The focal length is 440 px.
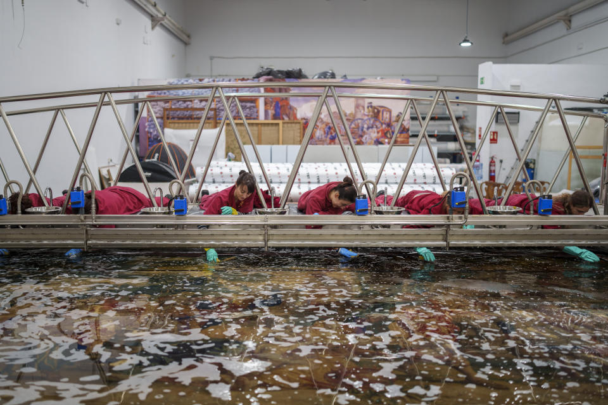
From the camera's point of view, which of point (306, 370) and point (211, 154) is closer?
point (306, 370)

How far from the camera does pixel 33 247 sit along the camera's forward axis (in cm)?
268

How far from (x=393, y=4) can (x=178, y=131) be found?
6934mm

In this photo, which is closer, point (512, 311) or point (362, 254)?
point (512, 311)

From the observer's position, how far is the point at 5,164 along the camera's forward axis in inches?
170

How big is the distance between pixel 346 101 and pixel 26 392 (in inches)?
291

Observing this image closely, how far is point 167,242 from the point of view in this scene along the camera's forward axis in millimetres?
2668

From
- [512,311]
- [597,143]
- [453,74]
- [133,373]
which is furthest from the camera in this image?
[453,74]

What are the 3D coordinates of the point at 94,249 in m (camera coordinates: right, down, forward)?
(-1.44, 0.32, 3.00)

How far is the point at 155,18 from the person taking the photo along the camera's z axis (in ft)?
27.5

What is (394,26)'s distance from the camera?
10.9 metres

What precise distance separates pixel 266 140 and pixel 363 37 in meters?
5.23

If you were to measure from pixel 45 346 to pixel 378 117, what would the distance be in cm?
711

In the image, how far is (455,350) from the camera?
1574mm

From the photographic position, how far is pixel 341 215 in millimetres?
2670

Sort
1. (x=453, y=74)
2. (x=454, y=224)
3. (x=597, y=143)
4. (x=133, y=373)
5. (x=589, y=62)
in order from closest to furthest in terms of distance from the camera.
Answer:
(x=133, y=373) → (x=454, y=224) → (x=597, y=143) → (x=589, y=62) → (x=453, y=74)

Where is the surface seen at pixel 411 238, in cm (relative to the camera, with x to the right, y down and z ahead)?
(65, 22, 265)

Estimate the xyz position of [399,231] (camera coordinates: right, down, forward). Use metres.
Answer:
(0.58, 0.17, 2.64)

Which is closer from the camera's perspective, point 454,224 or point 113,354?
point 113,354

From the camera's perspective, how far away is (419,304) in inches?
79.4

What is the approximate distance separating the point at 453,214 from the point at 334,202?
81 cm

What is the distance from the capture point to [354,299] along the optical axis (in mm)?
2074

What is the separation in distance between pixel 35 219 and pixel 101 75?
442cm
